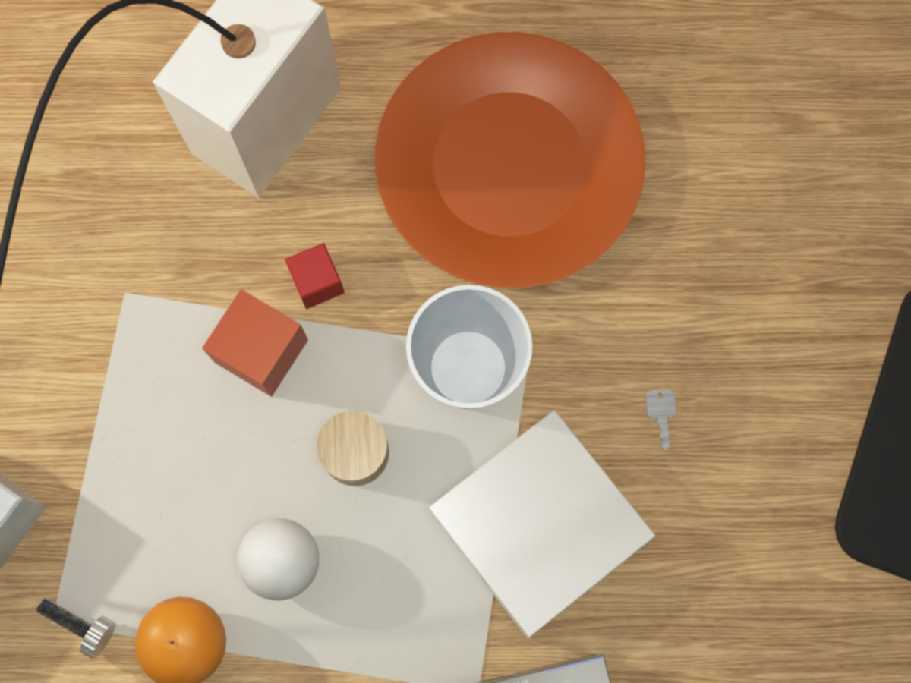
Q: Report the depth value at the cup @ <469, 346>. Reply in plain English.
A: 0.988 m or so.
Q: distance from camera to the plate @ <509, 159>? Reply in plain English.
A: 1.022 m.
Q: For the log: distance between the cylinder @ <353, 448> and the block @ <314, 275>? Reply in plain English.
A: Looks like 0.130 m.
Q: Q: distance between the cup @ <469, 346> and the plate @ <509, 159>? Reply in plain English.
A: About 0.150 m, straight-line.
Q: Give me the range from the camera to the cylinder @ <353, 448>. Reply in plain English.
A: About 0.939 m from the camera.
